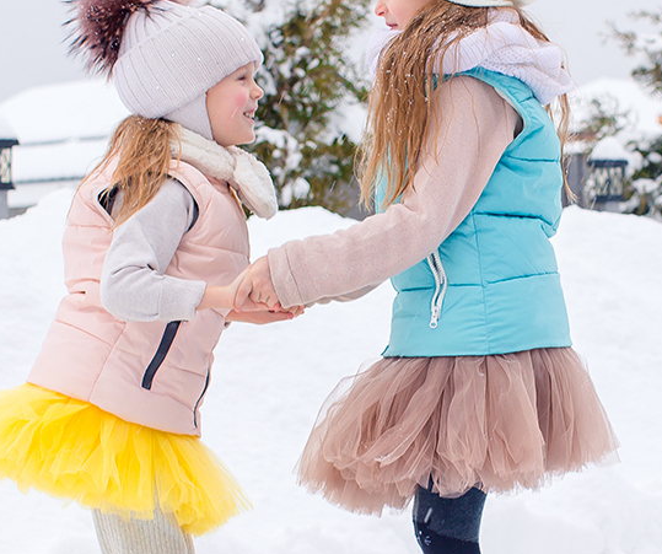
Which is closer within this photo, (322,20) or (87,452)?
(87,452)

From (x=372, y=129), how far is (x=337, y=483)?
0.70 m

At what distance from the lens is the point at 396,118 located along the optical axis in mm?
2051

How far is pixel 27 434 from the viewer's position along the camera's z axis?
6.60ft

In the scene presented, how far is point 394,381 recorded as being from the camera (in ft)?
6.85

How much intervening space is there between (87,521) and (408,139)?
5.74 ft

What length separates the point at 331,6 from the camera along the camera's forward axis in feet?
31.0

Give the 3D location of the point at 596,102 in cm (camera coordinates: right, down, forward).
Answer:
(314, -206, 1307)

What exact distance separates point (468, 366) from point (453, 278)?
0.17m

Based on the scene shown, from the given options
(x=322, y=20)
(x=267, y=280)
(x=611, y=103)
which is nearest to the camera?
(x=267, y=280)

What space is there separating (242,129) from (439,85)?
45 centimetres

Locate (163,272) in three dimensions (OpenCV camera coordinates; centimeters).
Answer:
(-31, -1, 203)

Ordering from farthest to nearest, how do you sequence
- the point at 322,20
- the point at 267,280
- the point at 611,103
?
the point at 611,103 > the point at 322,20 > the point at 267,280

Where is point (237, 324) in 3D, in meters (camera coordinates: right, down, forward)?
(-0.39, 0.20, 4.51)

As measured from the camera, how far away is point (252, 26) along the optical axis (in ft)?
30.7

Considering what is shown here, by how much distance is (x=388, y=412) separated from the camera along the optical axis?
2.08m

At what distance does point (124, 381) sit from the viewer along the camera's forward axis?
6.74 ft

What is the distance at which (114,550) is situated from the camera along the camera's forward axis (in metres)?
2.12

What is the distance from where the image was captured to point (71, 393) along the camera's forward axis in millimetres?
2077

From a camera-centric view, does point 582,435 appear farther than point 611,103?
No

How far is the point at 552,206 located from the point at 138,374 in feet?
2.87

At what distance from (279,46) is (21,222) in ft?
15.3

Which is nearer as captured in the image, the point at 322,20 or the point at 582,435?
the point at 582,435
